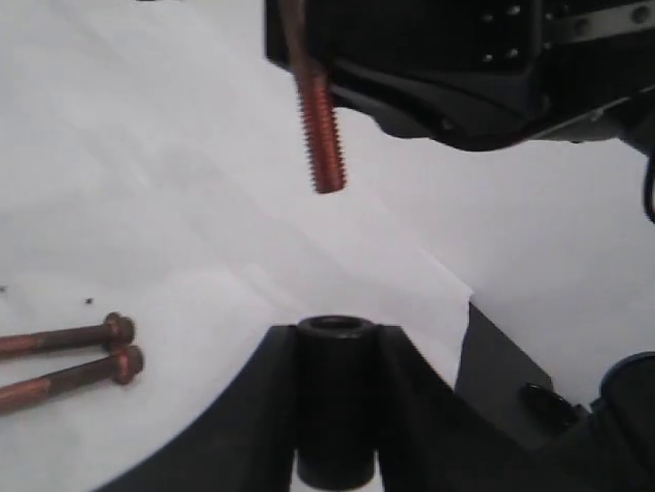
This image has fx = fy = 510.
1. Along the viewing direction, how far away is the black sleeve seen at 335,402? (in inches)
~4.1 inches.
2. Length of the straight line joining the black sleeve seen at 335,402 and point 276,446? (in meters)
~0.022 meters.
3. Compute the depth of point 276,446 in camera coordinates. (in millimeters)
~85 millimeters.
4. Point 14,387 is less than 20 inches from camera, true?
Yes.
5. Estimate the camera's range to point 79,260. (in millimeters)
~288 millimeters.
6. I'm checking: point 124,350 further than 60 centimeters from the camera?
No.
